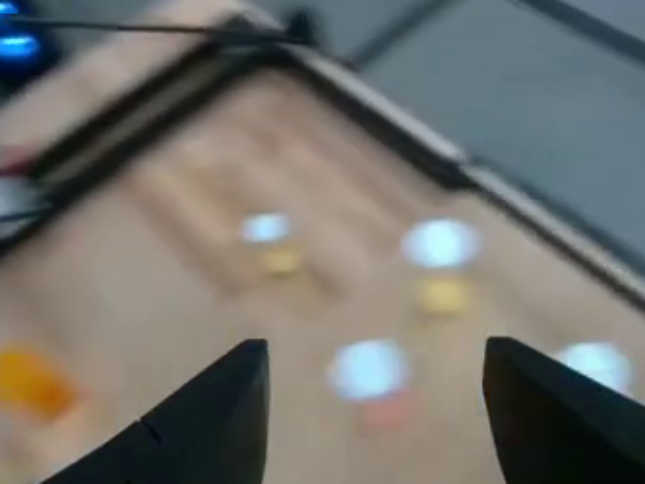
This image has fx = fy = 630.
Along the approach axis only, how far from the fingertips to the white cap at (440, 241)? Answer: Measured along the approach axis, the fingertips are short of the white cap at (440, 241) by 190 millimetres.
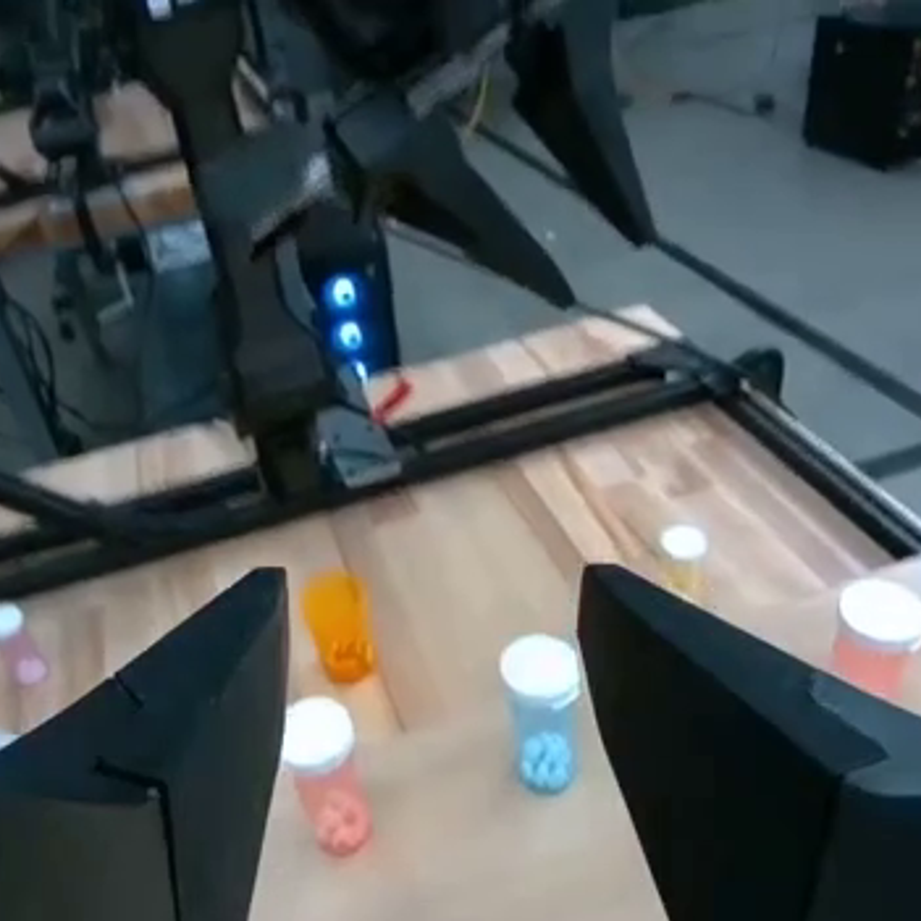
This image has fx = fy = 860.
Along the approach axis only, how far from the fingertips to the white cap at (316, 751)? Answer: Measured along the approach axis, the fingertips are short of the white cap at (316, 751) by 133 millimetres.
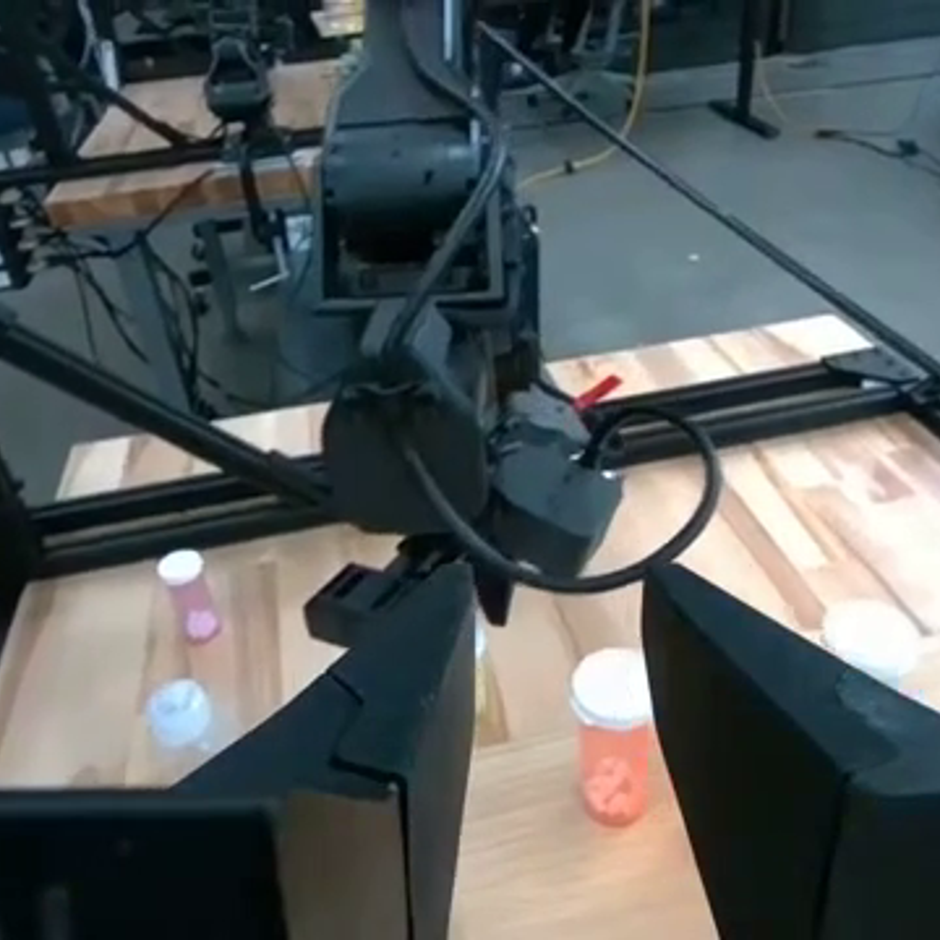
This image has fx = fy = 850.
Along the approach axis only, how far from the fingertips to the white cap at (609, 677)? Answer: Measured along the approach axis, the fingertips are short of the white cap at (609, 677) by 124 millimetres.
